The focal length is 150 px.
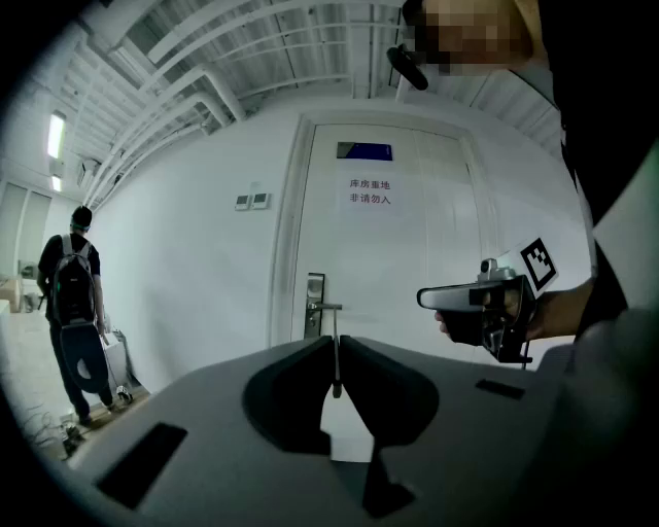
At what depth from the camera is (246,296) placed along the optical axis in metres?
0.675

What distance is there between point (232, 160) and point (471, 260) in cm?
143.7

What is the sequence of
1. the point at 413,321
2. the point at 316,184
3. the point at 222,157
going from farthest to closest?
the point at 222,157 > the point at 316,184 > the point at 413,321

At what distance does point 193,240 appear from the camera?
747 millimetres

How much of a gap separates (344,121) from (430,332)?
1192mm

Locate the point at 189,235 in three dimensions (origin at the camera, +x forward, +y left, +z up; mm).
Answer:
(754, 861, 169)

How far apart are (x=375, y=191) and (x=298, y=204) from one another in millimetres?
361

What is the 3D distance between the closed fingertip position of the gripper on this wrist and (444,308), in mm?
145

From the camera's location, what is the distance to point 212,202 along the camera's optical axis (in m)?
0.754

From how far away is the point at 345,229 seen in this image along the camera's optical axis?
66.3cm

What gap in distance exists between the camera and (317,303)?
2.098ft

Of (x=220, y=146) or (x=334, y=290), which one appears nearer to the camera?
(x=334, y=290)

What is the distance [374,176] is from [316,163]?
29.7cm

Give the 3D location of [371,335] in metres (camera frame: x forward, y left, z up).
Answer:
(0.612, -0.172, -0.307)

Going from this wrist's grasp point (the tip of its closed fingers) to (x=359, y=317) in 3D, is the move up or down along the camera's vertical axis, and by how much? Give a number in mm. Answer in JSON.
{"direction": "down", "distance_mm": 177}

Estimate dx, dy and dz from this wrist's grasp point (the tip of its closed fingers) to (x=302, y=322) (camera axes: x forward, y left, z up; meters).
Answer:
(0.535, 0.131, -0.209)

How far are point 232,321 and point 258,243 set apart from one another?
41.5cm

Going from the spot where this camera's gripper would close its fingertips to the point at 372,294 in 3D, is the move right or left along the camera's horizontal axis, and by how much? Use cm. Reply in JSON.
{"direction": "right", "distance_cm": 16.5}

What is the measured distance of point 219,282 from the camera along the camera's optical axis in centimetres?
69.9

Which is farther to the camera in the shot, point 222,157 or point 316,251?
point 222,157

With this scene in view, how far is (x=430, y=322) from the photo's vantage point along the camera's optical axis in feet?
1.919

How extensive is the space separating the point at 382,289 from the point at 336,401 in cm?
56.5

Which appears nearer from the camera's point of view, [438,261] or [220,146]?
[438,261]

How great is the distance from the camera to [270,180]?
2.362 ft

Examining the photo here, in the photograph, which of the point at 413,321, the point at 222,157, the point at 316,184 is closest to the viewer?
the point at 413,321

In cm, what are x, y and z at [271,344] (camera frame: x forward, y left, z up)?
(62.5, 26.5, -36.7)

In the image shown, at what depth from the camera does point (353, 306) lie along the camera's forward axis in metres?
0.631
